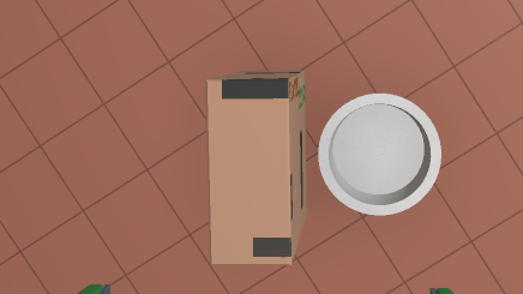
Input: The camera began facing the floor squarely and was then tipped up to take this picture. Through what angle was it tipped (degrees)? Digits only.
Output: 10
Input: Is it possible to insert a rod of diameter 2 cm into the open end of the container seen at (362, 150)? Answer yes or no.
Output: Yes
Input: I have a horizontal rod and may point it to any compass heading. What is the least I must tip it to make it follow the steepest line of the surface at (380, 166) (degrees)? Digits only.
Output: 0
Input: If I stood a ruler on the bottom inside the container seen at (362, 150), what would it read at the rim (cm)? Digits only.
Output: 2
